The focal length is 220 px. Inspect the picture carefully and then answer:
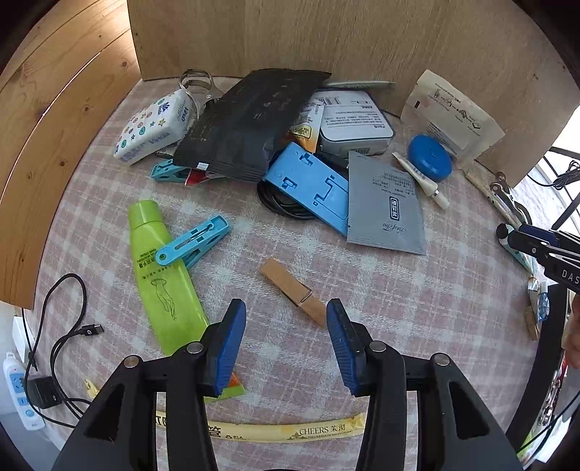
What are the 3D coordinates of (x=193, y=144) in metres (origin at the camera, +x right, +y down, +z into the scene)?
(-0.064, -0.070, 0.132)

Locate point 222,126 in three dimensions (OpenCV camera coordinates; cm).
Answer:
(-4.4, -8.2, 13.2)

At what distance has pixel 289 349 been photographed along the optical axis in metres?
0.136

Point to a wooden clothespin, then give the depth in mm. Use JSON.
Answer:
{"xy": [294, 286], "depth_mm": 138}

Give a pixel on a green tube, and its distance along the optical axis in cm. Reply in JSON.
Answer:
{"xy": [161, 275], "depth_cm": 12.7}

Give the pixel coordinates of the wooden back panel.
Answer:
[326, 36]

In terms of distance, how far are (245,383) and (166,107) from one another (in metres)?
0.217

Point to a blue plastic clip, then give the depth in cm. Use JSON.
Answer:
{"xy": [192, 243], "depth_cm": 13.2}

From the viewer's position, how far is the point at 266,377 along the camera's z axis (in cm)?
13.1

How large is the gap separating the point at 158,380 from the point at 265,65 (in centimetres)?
25.7

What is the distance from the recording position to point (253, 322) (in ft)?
0.458

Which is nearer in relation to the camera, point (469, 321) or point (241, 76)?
point (469, 321)

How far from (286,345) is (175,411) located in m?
0.100

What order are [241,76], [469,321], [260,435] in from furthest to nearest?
[241,76]
[469,321]
[260,435]

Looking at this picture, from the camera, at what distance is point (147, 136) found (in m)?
0.134

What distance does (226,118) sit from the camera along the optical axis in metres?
0.134

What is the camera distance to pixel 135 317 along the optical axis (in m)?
0.135

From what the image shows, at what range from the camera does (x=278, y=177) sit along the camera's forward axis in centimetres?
14.0

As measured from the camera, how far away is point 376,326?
0.461ft

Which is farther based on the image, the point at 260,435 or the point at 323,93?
the point at 323,93

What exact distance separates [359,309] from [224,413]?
0.408ft
